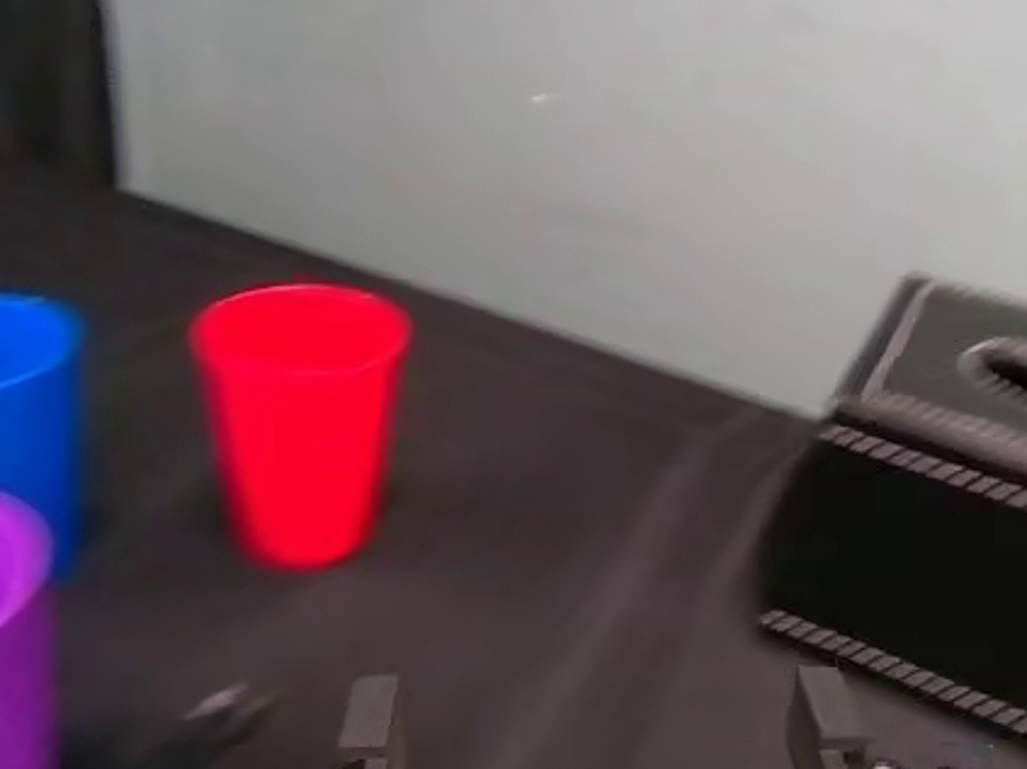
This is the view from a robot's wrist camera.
Whats the length of the red plastic tumbler seen at [314, 445]
(A) 0.096 meters
(B) 0.177 meters
(C) 0.324 meters
(A) 0.096 meters
From this photo, how wide is the red plastic tumbler seen at [314, 445]?
(A) 0.056 meters
(B) 0.118 meters
(A) 0.056 meters
